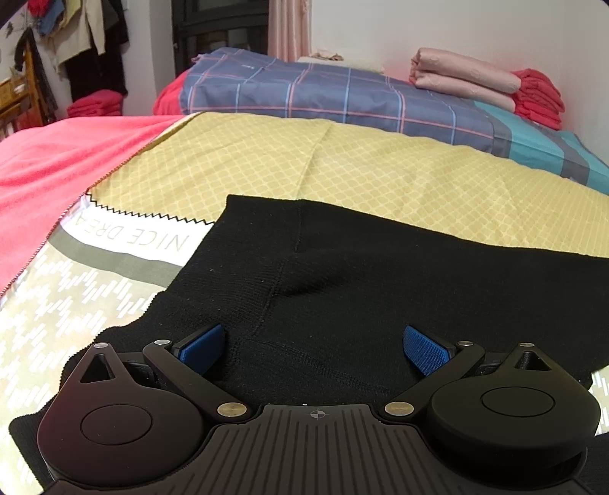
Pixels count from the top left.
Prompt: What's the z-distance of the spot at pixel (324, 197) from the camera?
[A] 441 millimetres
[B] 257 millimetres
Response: B

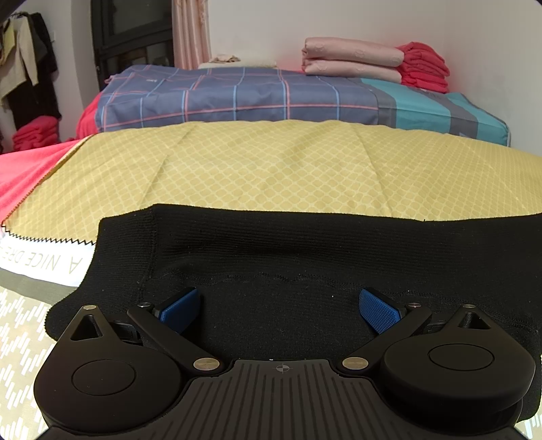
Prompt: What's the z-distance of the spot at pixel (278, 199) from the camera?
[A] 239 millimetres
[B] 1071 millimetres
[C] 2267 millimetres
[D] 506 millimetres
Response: A

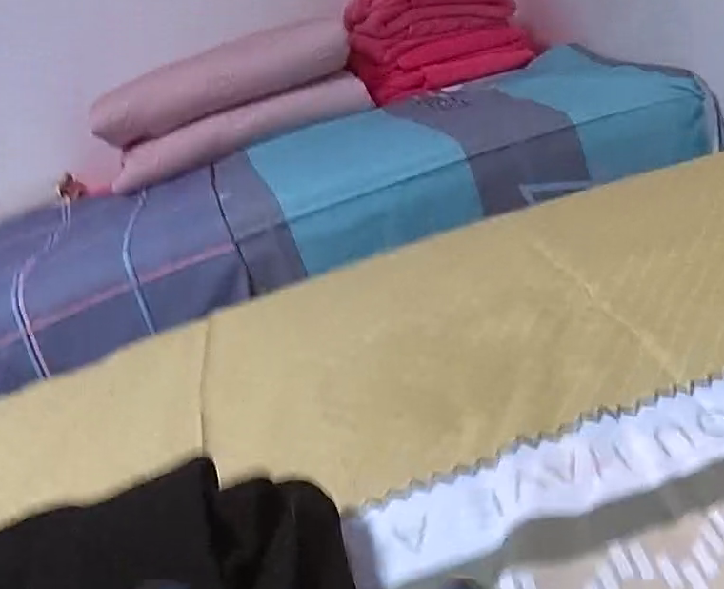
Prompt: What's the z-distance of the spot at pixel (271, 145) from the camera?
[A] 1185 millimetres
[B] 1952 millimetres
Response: A

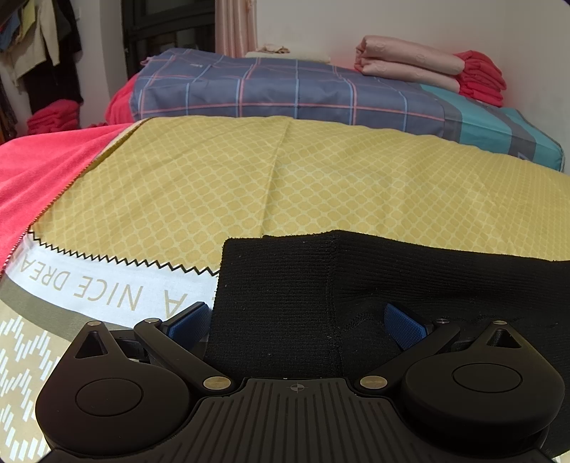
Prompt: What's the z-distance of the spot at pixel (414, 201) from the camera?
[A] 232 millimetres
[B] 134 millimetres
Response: A

